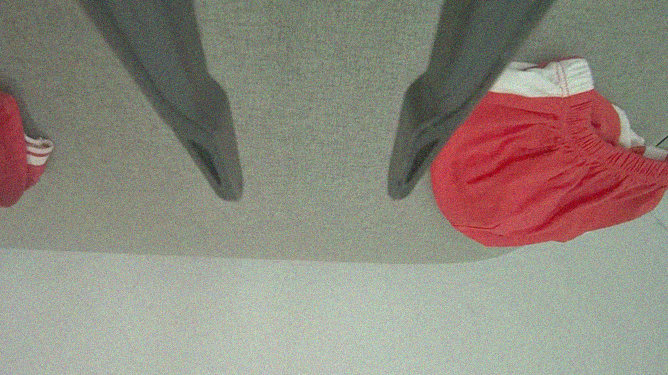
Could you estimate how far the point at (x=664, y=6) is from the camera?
It's roughly 8 inches from the lens.
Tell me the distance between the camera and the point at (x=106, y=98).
Close to 9 inches.
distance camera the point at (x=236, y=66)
9 inches from the camera.
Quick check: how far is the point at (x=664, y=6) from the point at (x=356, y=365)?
It's about 22 inches.
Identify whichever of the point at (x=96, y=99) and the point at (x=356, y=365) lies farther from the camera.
the point at (x=356, y=365)
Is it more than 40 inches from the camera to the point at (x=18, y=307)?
No
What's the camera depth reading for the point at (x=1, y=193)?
It's about 9 inches away.
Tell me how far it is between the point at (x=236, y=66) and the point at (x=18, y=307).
25 inches or so.
